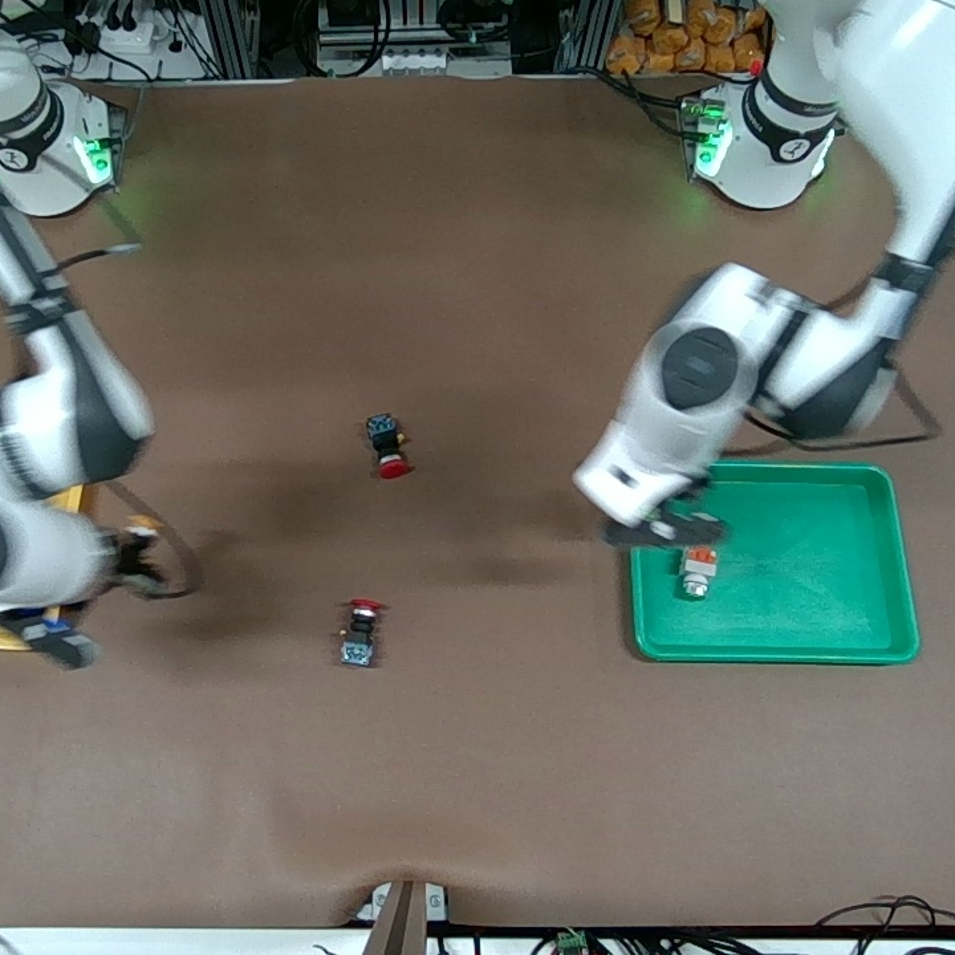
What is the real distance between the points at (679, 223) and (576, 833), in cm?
85.0
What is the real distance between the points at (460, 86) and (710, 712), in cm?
97.5
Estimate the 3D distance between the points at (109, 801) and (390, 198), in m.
0.89
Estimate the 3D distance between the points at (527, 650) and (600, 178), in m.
0.71
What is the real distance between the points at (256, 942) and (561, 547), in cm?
57.4
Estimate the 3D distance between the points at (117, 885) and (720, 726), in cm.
71.3
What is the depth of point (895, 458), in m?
1.13
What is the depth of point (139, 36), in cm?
226.7
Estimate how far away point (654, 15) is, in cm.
210.7
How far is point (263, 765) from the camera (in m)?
1.01
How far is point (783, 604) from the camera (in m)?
1.06
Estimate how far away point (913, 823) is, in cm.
97.6
